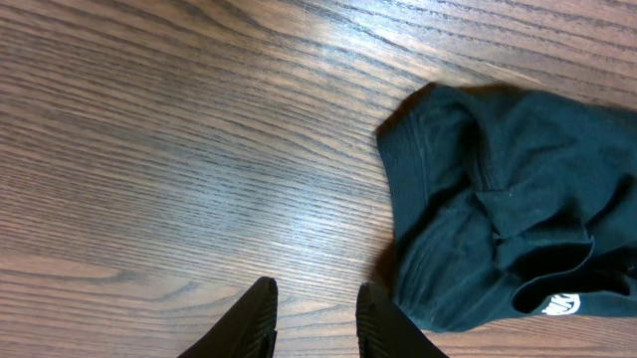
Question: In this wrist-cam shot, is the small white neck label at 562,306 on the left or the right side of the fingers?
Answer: My answer: right.

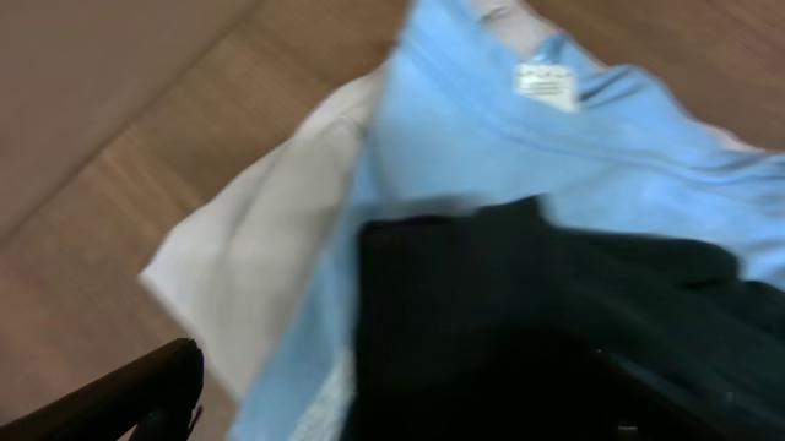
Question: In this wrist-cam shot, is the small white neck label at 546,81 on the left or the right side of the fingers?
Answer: My answer: right.

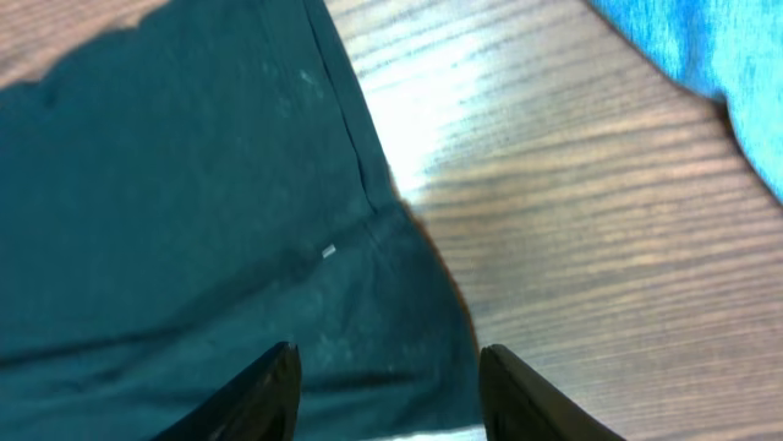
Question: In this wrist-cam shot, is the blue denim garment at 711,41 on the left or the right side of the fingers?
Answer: My answer: right.

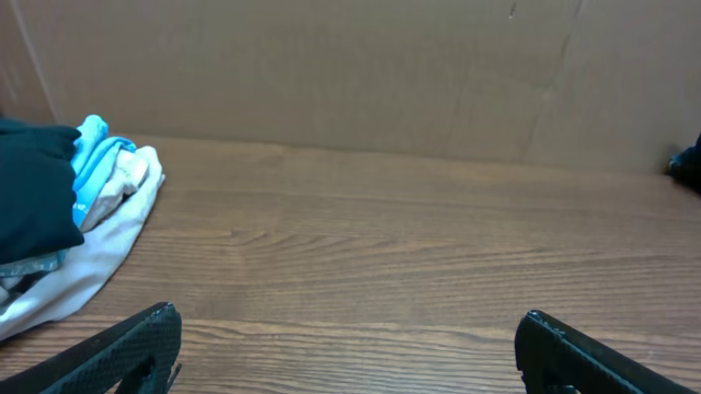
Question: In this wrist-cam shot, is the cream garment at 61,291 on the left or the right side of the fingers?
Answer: My answer: left.

